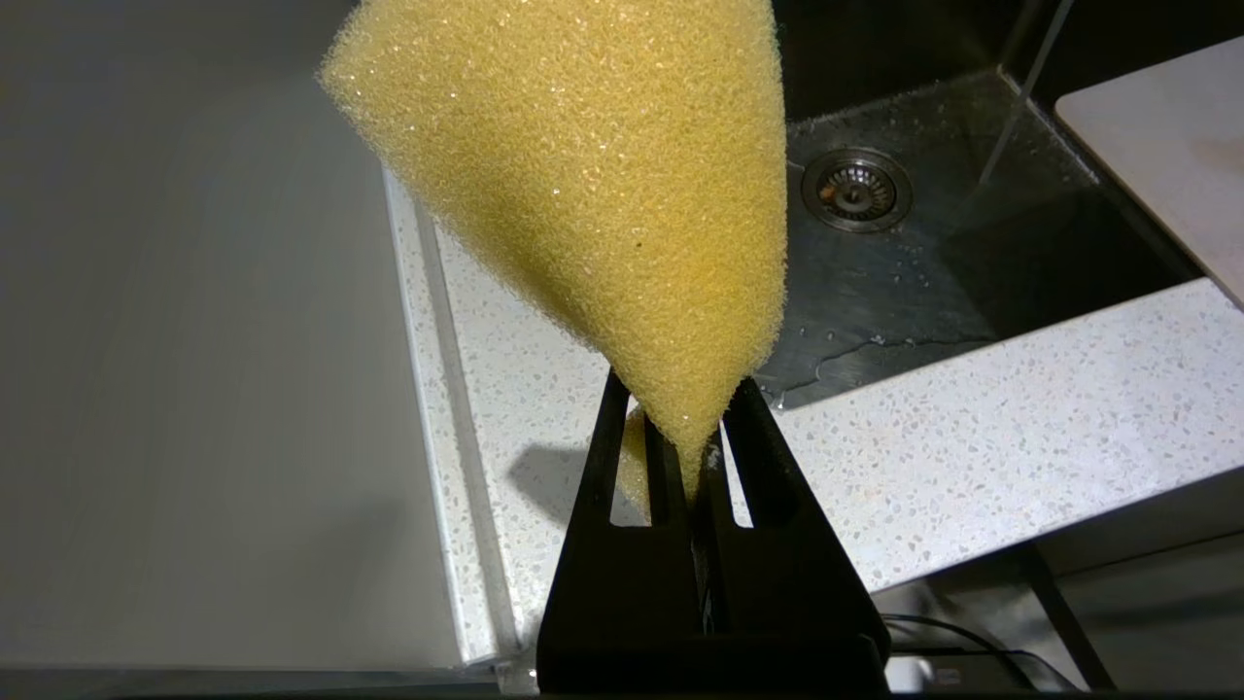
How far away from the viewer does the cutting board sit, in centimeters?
44 centimetres
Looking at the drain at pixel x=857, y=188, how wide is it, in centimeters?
12 centimetres
